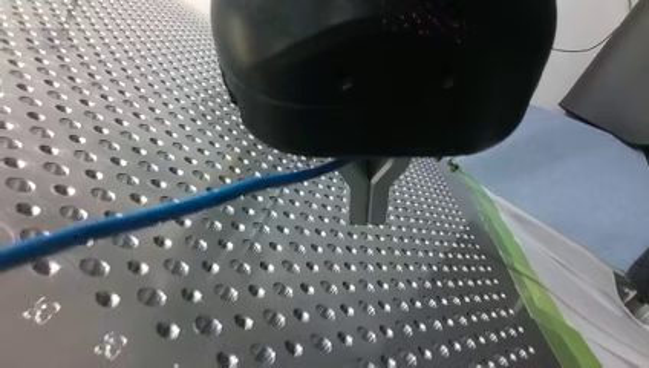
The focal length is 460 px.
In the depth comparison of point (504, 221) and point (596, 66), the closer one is point (504, 221).
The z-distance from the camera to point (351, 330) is 192 millimeters.
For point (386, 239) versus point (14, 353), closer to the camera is point (14, 353).
